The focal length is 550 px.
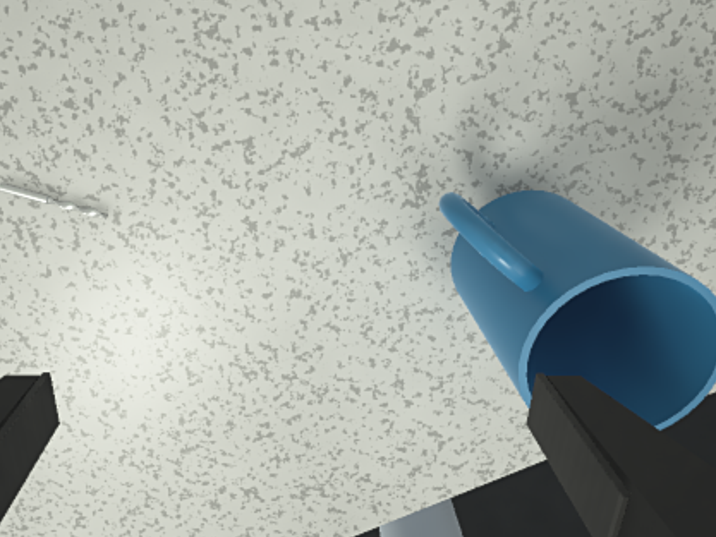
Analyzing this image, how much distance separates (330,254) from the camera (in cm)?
29.0

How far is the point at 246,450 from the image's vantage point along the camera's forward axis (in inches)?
13.25

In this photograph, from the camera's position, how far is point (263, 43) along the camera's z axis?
0.24 meters

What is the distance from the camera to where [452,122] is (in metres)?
0.27

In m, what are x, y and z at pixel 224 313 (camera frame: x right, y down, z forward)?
(-0.075, 0.025, 0.298)

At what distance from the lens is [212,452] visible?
13.18 inches

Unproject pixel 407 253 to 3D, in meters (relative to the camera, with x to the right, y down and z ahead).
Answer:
(0.025, -0.009, 0.294)

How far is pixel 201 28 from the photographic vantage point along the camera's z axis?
0.784 ft

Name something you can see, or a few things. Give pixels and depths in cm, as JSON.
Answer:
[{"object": "mug", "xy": [600, 328], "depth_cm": 28.0}]

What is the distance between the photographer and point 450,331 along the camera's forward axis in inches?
12.44

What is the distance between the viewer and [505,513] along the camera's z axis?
761mm
